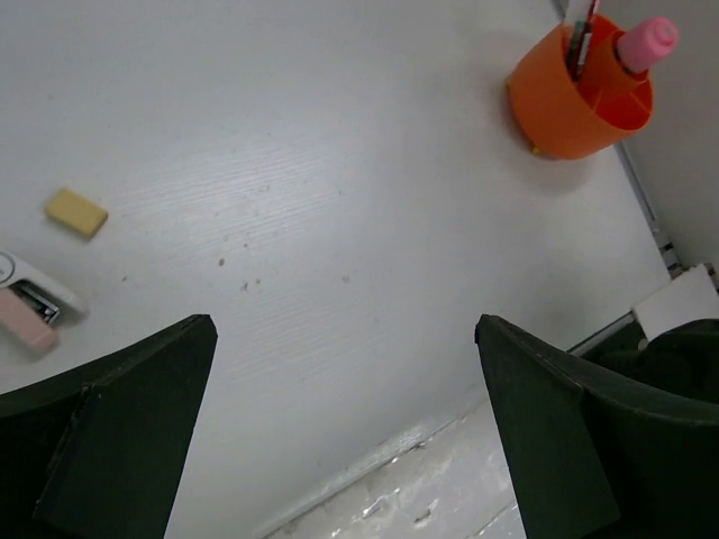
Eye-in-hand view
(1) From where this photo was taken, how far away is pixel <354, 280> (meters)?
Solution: 0.397 meters
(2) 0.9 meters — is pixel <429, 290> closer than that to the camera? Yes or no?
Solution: yes
